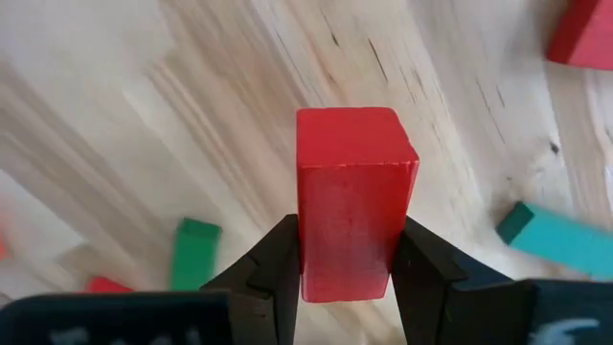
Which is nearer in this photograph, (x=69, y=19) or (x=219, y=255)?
(x=69, y=19)

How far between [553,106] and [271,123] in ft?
0.478

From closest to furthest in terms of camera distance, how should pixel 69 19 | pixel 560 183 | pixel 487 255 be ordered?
pixel 69 19 → pixel 560 183 → pixel 487 255

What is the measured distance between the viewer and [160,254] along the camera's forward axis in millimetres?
203

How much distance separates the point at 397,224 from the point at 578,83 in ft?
0.469

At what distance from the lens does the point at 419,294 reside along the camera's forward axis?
7.4 cm

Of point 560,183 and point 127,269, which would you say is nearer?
point 560,183

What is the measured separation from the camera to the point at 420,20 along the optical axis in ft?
0.459

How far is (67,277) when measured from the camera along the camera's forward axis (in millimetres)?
212

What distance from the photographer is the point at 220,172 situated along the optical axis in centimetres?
17.6

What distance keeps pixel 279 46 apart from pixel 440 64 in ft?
0.254

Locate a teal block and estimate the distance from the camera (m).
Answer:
(565, 241), 0.184 m

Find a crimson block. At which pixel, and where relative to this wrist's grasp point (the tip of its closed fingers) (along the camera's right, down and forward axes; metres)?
[353, 195], offset (0.000, -0.013, -0.033)

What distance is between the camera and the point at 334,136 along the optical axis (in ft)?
0.263

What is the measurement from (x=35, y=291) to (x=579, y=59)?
34.7 cm

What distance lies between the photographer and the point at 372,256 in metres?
0.090

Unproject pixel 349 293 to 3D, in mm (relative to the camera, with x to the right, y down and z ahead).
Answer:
(12, 39, 101)

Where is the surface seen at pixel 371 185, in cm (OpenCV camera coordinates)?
(1.4, 0.3, 7.5)

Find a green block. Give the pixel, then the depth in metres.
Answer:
(193, 251), 0.187 metres

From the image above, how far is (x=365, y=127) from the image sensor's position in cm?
8.3
